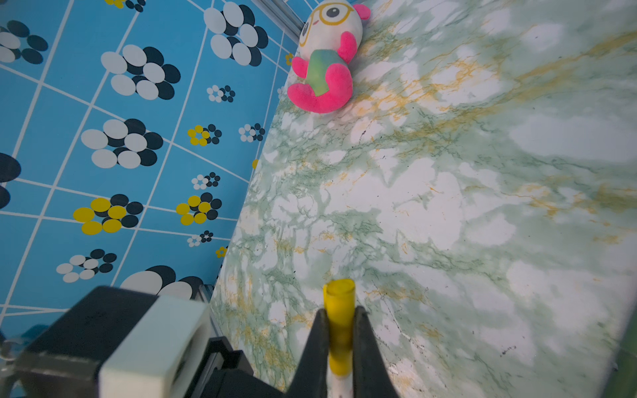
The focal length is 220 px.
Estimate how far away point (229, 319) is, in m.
0.480
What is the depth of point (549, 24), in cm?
21.9
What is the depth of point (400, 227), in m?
0.271
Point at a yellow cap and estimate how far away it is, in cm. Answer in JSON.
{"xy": [339, 291], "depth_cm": 8.5}
